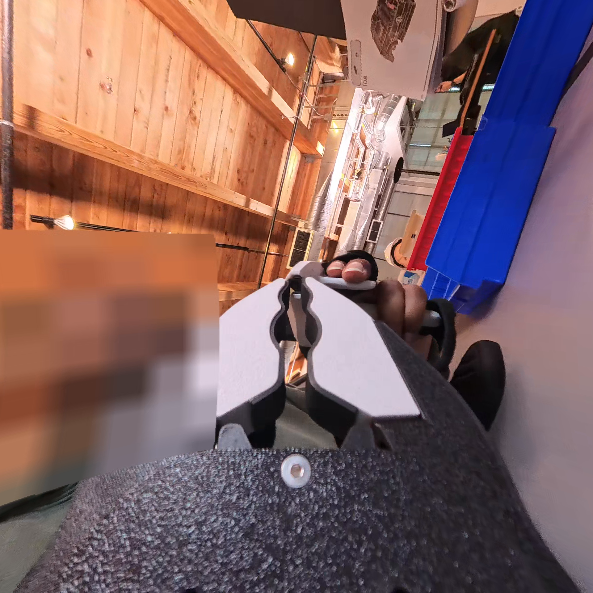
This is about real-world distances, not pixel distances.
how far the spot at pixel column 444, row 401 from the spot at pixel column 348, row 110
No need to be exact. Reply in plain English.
The distance of the spot at pixel column 444, row 401 from the spot at pixel column 348, row 110 is about 185 inches.
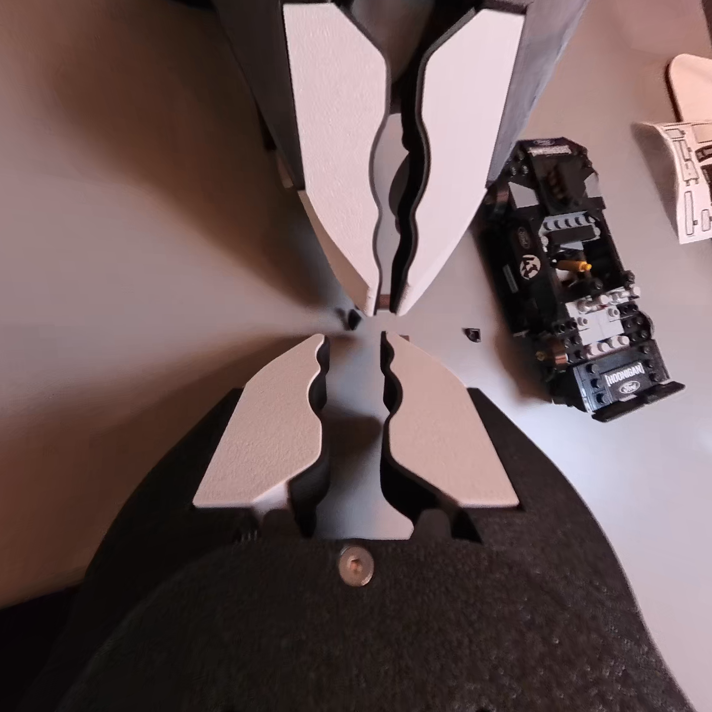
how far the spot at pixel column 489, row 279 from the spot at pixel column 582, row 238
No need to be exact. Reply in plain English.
The distance of the spot at pixel column 489, row 279 from the spot at pixel column 582, row 238 is about 2 inches.
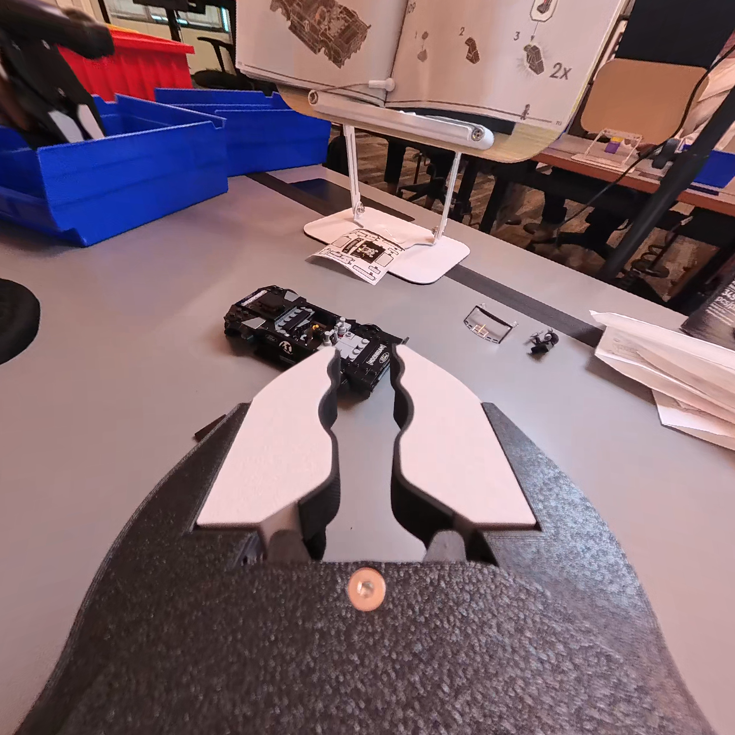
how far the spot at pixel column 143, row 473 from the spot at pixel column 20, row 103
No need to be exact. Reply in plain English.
The distance of the spot at pixel column 143, row 473 from the spot at pixel column 20, row 103 is about 17 inches.
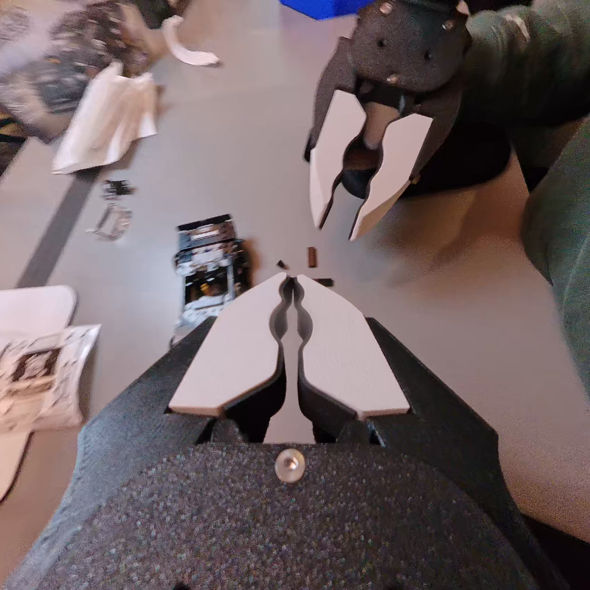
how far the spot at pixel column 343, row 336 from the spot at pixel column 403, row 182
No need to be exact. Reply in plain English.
The distance of the spot at pixel column 343, row 336 from the spot at pixel column 403, row 182 is about 5 inches.
